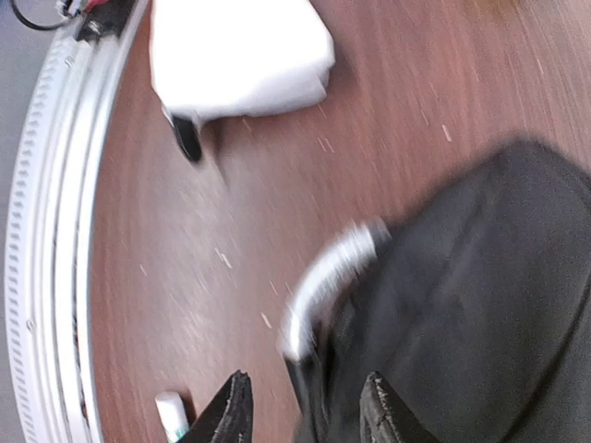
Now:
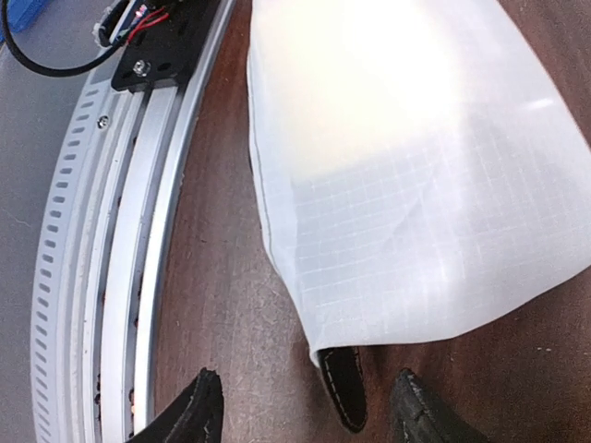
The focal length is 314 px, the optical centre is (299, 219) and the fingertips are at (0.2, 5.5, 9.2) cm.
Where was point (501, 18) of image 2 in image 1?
out of view
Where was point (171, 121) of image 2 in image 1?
[110, 62]
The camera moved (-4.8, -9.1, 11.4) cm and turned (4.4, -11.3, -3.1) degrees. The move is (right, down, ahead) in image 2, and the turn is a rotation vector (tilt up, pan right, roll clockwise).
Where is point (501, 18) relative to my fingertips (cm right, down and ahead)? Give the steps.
Same point in image 1: out of view, so can't triangulate
Estimated depth ≈ 9.7 cm
Right of the camera ≈ 8.8 cm
Down from the camera ≈ -8.7 cm
Offset = (right, down, depth) - fingertips = (8.8, -8.7, 9.7) - (0.2, 5.5, 9.2) = (8.6, -14.2, 0.5) cm
If I closed now, would that point be between the fingertips? no
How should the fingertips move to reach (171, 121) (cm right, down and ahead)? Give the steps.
Same point in image 1: (110, 62)
Lens distortion: too large to triangulate
Estimated depth ≈ 17.4 cm
Right of the camera ≈ -7.8 cm
Down from the camera ≈ -6.0 cm
Offset = (right, down, depth) - fingertips = (-7.8, -6.0, 17.4) - (0.2, 5.5, 9.2) = (-8.0, -11.5, 8.2) cm
If I closed now, would that point be between the fingertips? no
